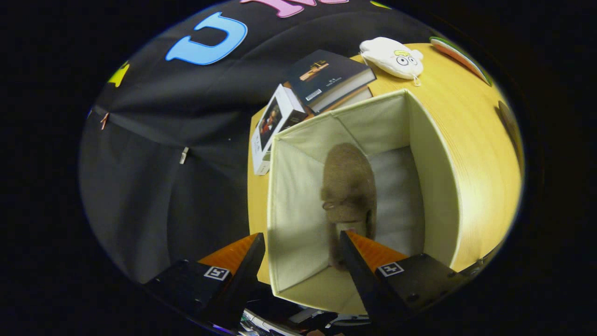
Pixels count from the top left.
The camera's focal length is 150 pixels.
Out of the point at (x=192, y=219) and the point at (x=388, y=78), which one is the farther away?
the point at (x=192, y=219)
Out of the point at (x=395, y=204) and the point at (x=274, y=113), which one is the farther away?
the point at (x=274, y=113)
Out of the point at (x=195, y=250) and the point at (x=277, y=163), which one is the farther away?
the point at (x=195, y=250)
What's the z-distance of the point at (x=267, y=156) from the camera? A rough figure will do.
approx. 41 cm
